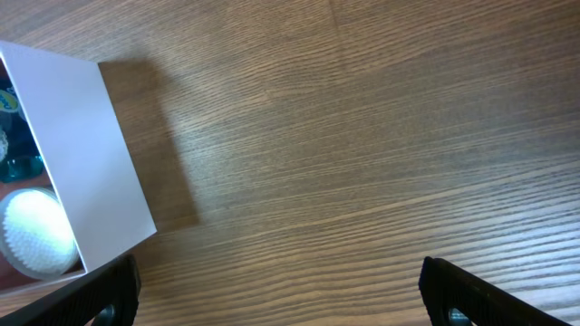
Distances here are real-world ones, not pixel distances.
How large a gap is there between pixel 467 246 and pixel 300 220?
0.154 m

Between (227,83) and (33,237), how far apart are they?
0.703ft

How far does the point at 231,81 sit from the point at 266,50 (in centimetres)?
4.4

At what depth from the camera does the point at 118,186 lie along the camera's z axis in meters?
0.285

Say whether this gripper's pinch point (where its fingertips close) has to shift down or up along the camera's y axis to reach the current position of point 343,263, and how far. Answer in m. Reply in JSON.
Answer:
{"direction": "down", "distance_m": 0.064}

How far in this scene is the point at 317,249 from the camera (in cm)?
29.0

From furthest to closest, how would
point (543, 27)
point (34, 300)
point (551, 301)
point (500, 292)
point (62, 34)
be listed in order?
1. point (34, 300)
2. point (62, 34)
3. point (551, 301)
4. point (543, 27)
5. point (500, 292)

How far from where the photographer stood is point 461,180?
25.8cm

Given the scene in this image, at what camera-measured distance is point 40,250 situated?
249 millimetres

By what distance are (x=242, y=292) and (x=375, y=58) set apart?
26.7cm

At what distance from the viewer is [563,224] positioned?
0.249 meters

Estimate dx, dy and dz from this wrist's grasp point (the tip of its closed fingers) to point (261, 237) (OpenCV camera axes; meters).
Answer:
(-0.026, 0.042, 0.204)

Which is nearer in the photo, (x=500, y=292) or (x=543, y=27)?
(x=500, y=292)

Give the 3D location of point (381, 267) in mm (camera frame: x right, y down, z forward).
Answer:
(90, 102, 282)

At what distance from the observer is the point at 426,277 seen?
9.3 centimetres

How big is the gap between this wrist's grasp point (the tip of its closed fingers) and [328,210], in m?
0.192

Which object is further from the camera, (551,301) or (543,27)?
(551,301)

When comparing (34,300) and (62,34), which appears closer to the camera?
(62,34)

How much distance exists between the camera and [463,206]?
261 millimetres

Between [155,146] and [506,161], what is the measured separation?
1.081ft

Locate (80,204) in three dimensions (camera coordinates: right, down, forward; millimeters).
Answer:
(-171, 35, 241)

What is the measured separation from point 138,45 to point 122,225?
0.178 m

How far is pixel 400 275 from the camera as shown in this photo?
0.280 meters

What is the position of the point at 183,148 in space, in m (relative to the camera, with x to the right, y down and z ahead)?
(-0.106, -0.014, 0.299)

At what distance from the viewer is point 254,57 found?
0.900ft

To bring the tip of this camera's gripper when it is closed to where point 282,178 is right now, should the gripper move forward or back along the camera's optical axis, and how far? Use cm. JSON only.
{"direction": "forward", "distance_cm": 19.1}

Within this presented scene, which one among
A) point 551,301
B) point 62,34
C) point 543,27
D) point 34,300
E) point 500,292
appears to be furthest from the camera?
point 34,300
